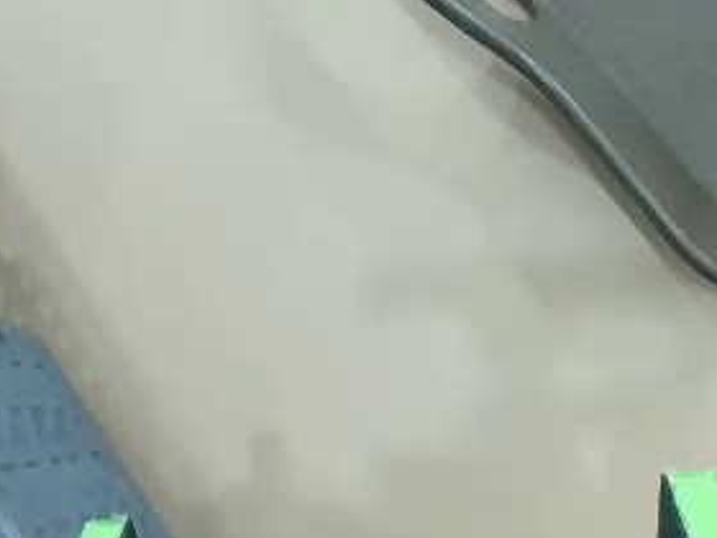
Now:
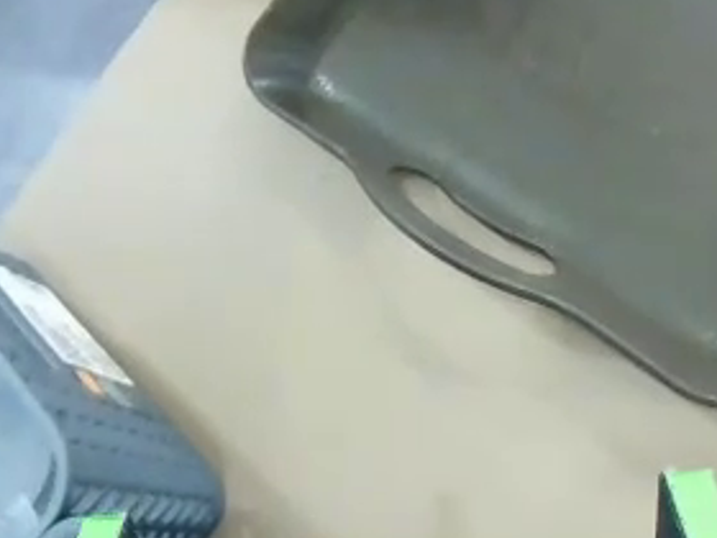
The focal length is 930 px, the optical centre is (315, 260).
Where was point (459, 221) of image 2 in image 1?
out of view
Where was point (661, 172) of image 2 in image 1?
out of view
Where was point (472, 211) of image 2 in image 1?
out of view
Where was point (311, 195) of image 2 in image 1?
out of view
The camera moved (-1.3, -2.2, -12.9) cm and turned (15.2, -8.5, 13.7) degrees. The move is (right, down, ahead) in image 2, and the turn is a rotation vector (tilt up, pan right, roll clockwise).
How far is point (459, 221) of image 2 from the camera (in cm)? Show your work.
Same point in image 1: out of view, so can't triangulate
Depth by eye ≈ 39.7 cm
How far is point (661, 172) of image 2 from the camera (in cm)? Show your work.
Same point in image 1: out of view, so can't triangulate
Depth by eye ≈ 36.3 cm
